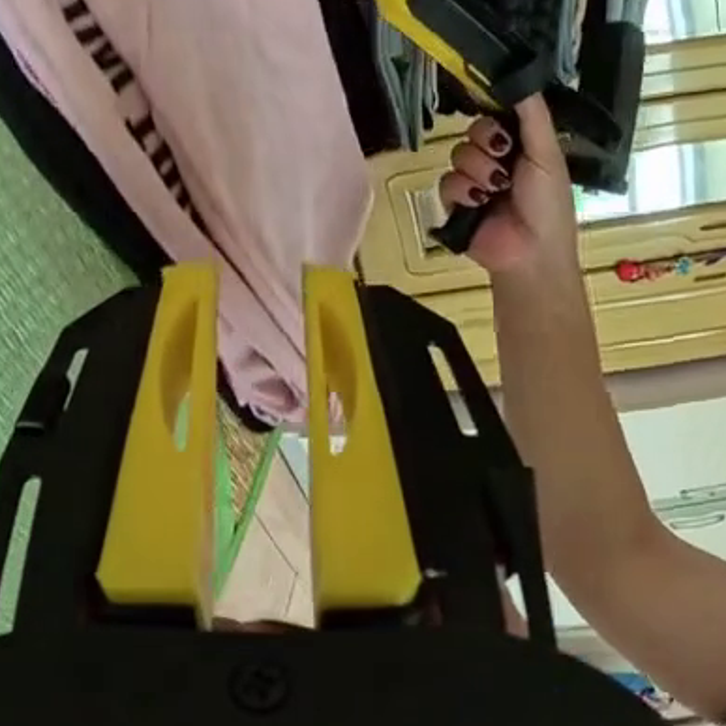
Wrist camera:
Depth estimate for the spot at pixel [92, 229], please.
From the lens, the spot at pixel [92, 229] is about 19.0 centimeters away.

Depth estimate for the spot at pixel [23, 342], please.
From the lens, the spot at pixel [23, 342] is about 15.2 centimeters away.

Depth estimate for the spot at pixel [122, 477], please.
From the lens, the spot at pixel [122, 477] is about 7.2 centimeters away.

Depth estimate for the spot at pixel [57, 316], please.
From the lens, the spot at pixel [57, 316] is about 16.8 centimeters away.

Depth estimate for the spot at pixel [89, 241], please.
From the lens, the spot at pixel [89, 241] is about 18.7 centimeters away.

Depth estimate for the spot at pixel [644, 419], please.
From the lens, the spot at pixel [644, 419] is about 143.3 centimeters away.

